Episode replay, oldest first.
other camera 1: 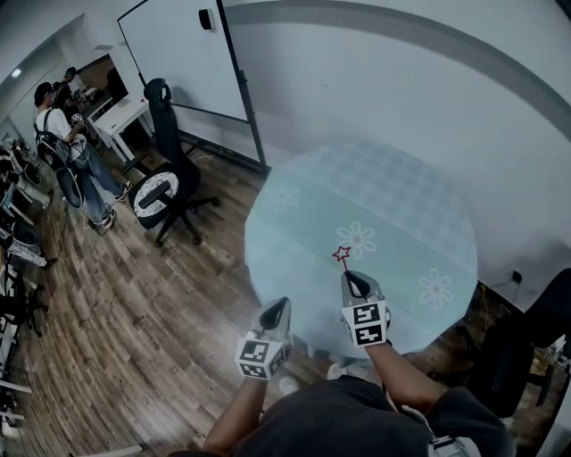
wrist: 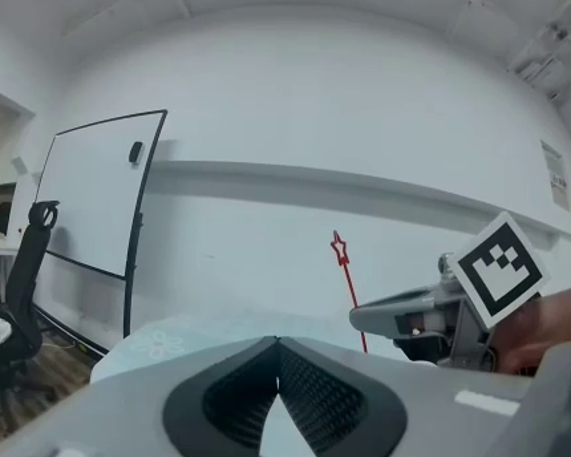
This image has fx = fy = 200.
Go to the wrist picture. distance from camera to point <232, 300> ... 42 in.
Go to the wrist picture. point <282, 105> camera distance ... 42 in.
